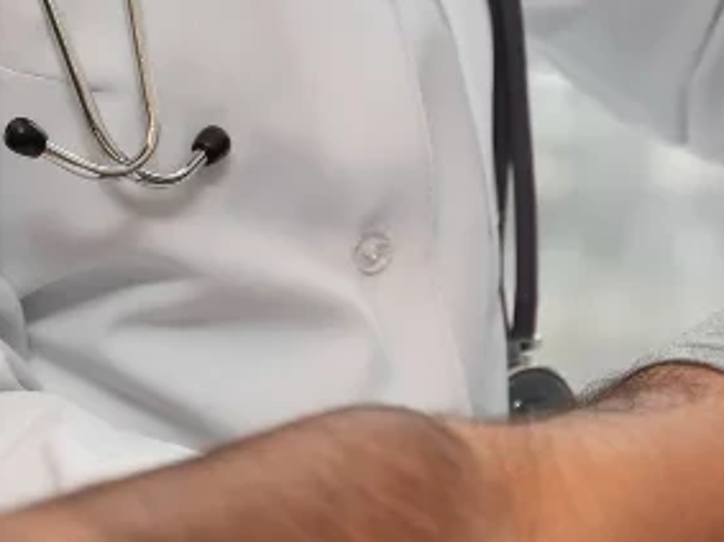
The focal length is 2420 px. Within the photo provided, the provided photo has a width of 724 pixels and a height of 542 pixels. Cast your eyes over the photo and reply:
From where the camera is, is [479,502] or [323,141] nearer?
[479,502]

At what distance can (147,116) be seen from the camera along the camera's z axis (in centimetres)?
115

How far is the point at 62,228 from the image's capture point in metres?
1.16

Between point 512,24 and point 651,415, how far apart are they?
48 cm

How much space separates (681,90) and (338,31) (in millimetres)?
444

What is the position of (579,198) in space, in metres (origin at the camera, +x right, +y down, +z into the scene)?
(0.21, -0.07, 2.33)

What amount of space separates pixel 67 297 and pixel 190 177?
0.08m

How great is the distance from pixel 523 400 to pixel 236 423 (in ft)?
0.60

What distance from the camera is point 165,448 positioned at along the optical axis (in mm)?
1082

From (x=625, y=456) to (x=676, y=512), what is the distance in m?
0.03

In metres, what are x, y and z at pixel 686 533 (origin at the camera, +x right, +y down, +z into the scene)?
(0.11, 0.09, 0.84)

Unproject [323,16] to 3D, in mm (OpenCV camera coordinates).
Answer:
(-19, -128, 1213)

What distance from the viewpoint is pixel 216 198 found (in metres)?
1.19

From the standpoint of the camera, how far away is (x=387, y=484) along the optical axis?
0.78 meters

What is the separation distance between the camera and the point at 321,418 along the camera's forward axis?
802mm

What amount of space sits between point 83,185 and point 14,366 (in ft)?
0.30

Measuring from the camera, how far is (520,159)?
1351 millimetres

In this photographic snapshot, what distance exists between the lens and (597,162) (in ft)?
7.60

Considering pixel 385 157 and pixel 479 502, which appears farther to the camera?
pixel 385 157

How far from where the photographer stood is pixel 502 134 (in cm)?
134
